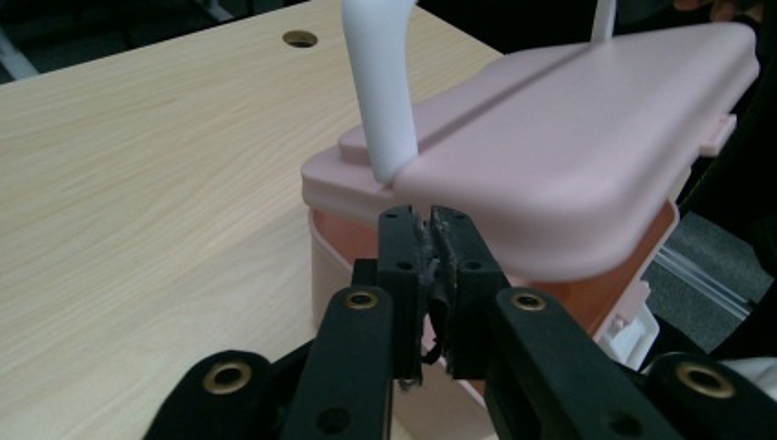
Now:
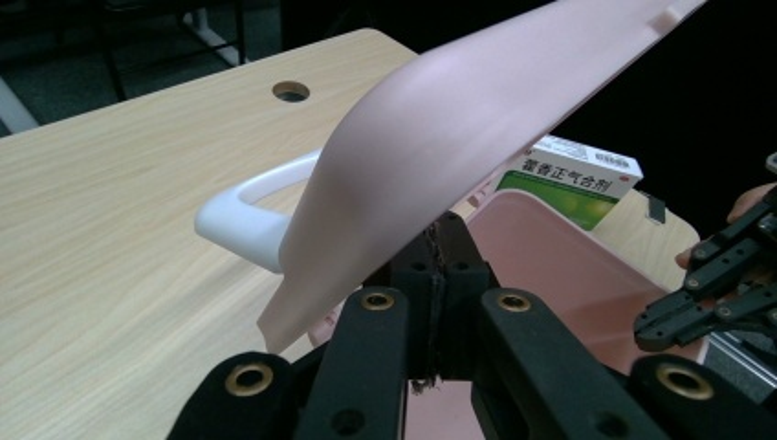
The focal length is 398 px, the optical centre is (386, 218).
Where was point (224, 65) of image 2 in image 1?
hidden
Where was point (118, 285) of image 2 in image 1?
[150, 191]
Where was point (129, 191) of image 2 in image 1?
[156, 118]
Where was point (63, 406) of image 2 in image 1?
[111, 279]
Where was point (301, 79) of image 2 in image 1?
[310, 28]
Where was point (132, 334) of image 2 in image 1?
[165, 229]
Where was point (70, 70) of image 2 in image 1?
[88, 48]
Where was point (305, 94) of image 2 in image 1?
[312, 42]
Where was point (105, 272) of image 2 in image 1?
[139, 181]
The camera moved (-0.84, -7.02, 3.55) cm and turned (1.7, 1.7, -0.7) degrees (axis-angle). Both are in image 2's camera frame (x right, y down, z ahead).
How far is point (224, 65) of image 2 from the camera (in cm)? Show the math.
Same point in image 1: hidden, so can't triangulate
Estimated depth ~ 160.1 cm
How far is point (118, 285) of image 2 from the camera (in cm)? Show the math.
Same point in image 1: (150, 191)
Lens distortion: small
Without the rotation = (150, 191) rotated by (-1.7, -1.7, 0.7) degrees = (134, 199)
Parallax in y = 199 - 285 = -86 px
Pixels from centre = 199 - 218 = -19 px
Depth = (focal length * move down - pixels from centre * move ahead) / parallax = (398 * (-7.02) - (-19) * 3.55) / (-86) = (-2793.96 - (-67.45)) / (-86) = -2726.51 / (-86) = 31.7 cm
